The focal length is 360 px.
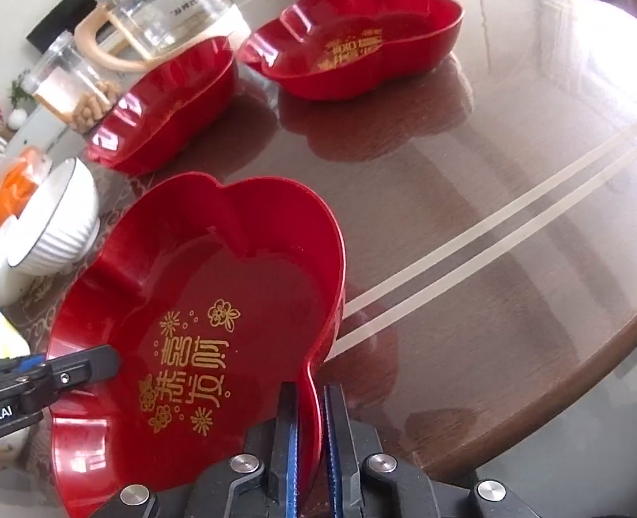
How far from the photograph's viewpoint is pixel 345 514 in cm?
6.0

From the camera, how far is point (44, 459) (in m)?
0.187

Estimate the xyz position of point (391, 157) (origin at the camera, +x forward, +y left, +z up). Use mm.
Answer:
(192, -41, 58)

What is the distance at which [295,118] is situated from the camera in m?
0.243

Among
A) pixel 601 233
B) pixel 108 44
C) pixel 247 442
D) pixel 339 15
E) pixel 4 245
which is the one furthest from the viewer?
pixel 108 44

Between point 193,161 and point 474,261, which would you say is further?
point 193,161

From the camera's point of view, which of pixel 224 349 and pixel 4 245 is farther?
pixel 4 245

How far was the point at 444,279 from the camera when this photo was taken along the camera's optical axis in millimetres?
149

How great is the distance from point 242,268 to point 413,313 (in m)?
0.083

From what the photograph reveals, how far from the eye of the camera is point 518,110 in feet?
0.584

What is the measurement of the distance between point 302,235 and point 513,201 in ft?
0.339

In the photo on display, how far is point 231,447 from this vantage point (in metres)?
0.131

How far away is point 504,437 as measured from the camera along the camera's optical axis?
0.114 meters

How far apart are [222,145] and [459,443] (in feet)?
0.827

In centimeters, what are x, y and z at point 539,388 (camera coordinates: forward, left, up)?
(11.3, -8.7, -4.7)

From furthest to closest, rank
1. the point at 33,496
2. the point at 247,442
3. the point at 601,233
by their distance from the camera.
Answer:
the point at 33,496 > the point at 601,233 > the point at 247,442

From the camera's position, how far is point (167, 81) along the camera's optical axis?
1.104 feet

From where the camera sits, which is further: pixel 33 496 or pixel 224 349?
pixel 33 496

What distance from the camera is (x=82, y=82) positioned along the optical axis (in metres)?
0.404

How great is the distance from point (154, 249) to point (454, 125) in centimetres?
18.8

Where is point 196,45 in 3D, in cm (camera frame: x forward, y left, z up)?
(31.4, 12.5, 23.2)

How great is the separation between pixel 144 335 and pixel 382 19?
1.029 ft

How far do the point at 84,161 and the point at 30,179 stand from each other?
143 mm
